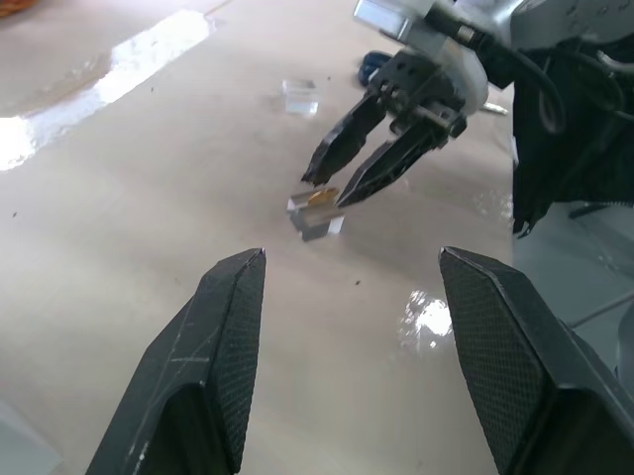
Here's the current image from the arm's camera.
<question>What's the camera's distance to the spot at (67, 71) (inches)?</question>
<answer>12.9</answer>
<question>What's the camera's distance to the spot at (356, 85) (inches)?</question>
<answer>16.0</answer>
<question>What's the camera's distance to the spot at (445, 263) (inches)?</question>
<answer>3.9</answer>
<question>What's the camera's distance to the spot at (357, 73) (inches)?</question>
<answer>16.7</answer>
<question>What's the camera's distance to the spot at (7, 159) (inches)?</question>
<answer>9.7</answer>
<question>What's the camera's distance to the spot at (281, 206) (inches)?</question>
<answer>10.4</answer>
